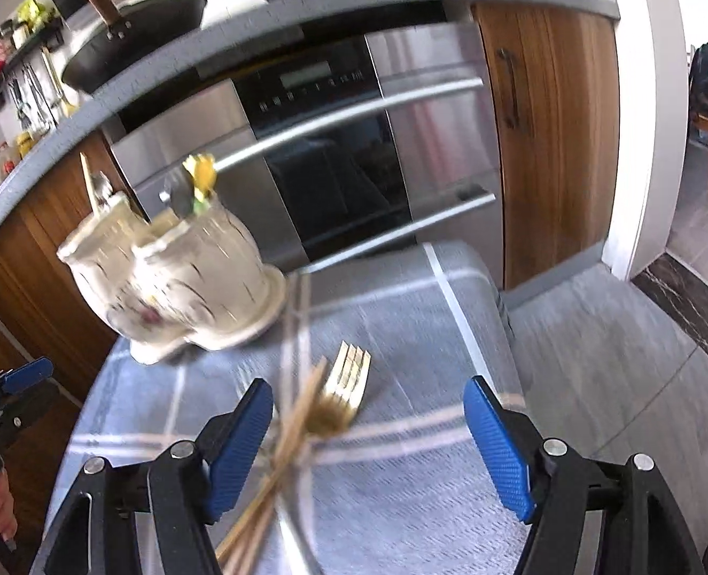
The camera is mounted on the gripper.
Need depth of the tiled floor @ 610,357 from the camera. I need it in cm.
approx. 61.6cm
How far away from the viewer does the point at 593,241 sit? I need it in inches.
approx. 30.1in
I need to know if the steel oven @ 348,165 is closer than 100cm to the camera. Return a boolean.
true
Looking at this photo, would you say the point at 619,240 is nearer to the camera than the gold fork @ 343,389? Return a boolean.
false
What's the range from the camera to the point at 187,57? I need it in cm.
approx. 29.5cm
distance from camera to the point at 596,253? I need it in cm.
approx. 80.1cm
